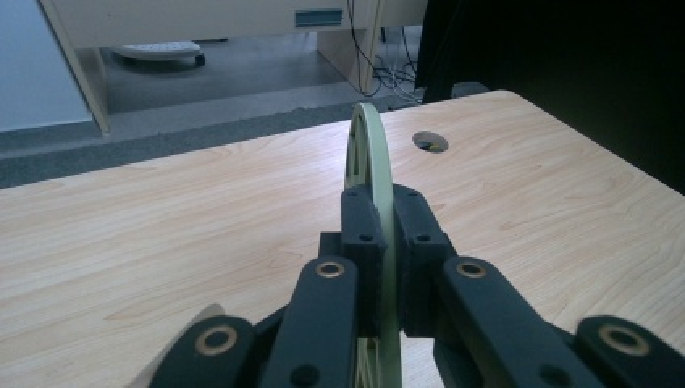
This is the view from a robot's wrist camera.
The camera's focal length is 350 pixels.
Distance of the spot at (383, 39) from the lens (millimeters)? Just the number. 2182
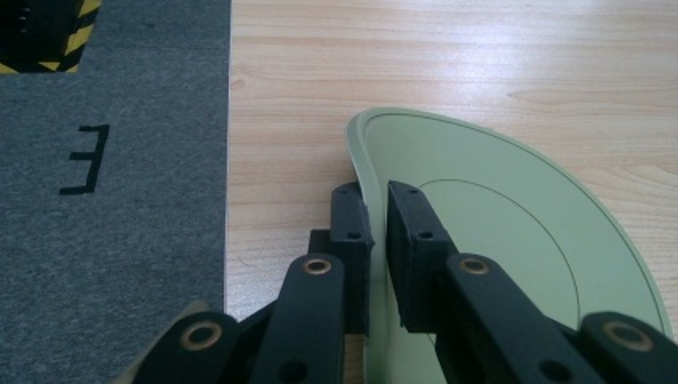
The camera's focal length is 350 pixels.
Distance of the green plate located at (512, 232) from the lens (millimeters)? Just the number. 157
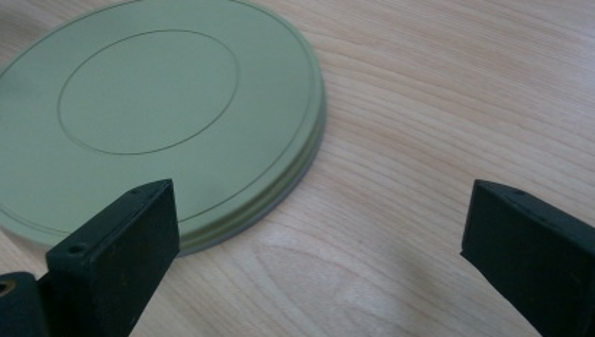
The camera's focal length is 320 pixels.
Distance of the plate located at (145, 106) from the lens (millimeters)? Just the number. 145
